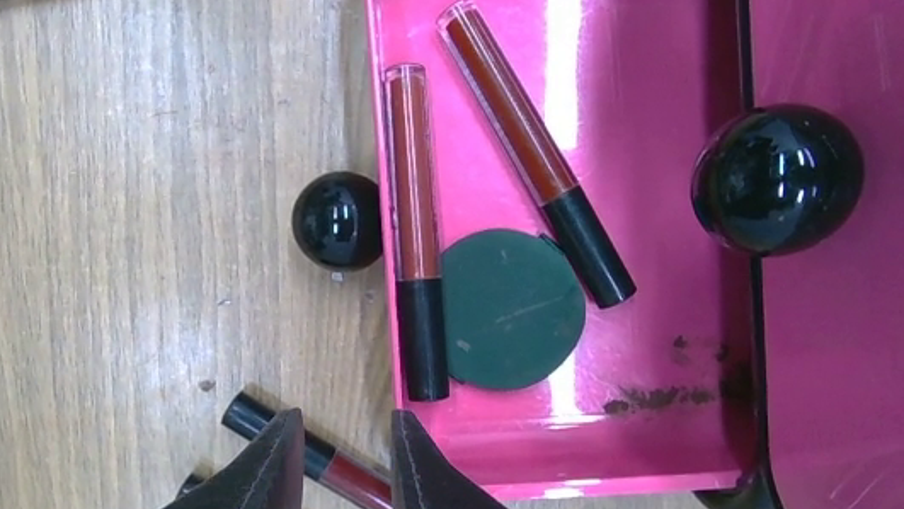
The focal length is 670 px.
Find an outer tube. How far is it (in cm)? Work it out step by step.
Location: (423, 341)
Edge pixels: (403, 65), (426, 401)
Apparent span = √((426 − 403)² + (401 − 65)²) = 337 px
Physical span ≈ 10.3 cm
Depth = focal length × physical span / apparent span = 670 × 10.3 / 337 = 20.5 cm
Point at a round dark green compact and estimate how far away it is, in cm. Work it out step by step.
Location: (513, 295)
Edge pixels: (514, 230), (514, 388)
Apparent span = 388 − 230 = 158 px
Physical span ≈ 5.1 cm
Depth = focal length × physical span / apparent span = 670 × 5.1 / 158 = 21.6 cm
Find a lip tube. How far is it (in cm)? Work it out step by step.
Location: (550, 181)
Edge pixels: (451, 8), (619, 302)
Apparent span = √((619 − 451)² + (302 − 8)²) = 339 px
Physical span ≈ 10.4 cm
Depth = focal length × physical span / apparent span = 670 × 10.4 / 339 = 20.6 cm
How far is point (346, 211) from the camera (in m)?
0.193
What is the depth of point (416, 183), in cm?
20.4
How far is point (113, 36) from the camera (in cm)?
21.7
